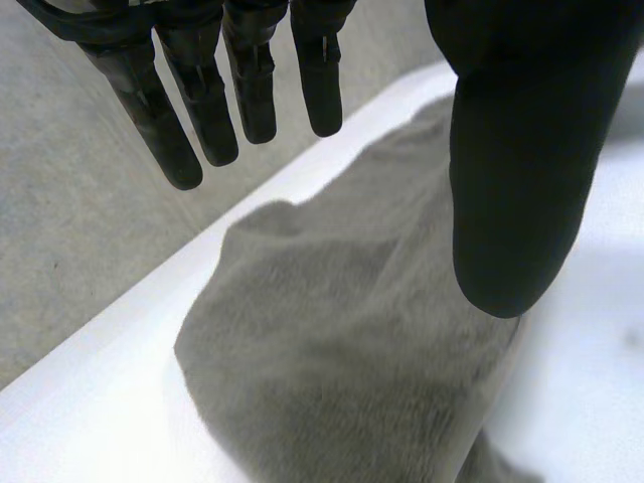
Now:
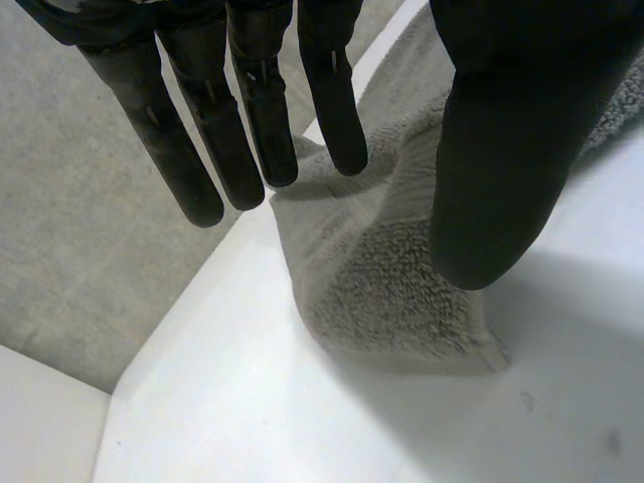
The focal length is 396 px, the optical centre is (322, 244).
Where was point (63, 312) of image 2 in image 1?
out of view
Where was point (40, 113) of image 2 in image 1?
out of view
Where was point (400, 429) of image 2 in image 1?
out of view
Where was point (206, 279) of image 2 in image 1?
[30, 387]
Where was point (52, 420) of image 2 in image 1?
out of view
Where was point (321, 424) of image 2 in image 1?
out of view
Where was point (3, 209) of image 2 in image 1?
out of view
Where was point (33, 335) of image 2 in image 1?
out of view
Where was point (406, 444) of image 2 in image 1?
out of view
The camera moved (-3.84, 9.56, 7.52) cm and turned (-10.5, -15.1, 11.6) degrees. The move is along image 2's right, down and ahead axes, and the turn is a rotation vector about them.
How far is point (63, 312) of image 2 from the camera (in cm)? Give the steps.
Match in image 1: out of view, so can't triangulate
Estimated depth ≈ 57.4 cm
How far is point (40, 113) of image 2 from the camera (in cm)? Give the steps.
Match in image 1: out of view, so can't triangulate
Estimated depth ≈ 52.8 cm
